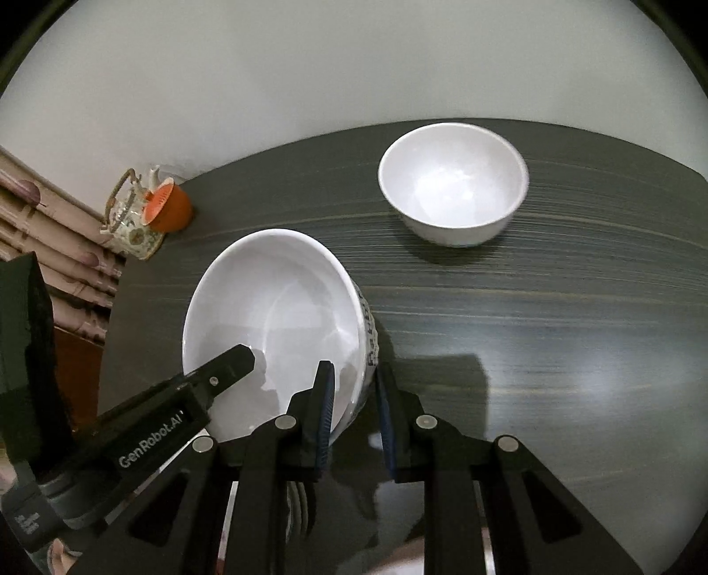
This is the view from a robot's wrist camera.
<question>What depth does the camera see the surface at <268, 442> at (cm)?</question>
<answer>The surface at <268, 442> sits about 6.6 cm away.</answer>
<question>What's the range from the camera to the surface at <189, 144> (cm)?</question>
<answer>The depth is 33.3 cm.</answer>
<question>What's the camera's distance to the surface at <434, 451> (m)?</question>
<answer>I'd estimate 0.063 m.</answer>
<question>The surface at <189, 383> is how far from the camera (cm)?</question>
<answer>Maybe 10.3 cm.</answer>
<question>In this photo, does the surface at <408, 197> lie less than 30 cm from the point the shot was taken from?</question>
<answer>yep</answer>
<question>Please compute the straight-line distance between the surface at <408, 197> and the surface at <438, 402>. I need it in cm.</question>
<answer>I get 15.4 cm.</answer>
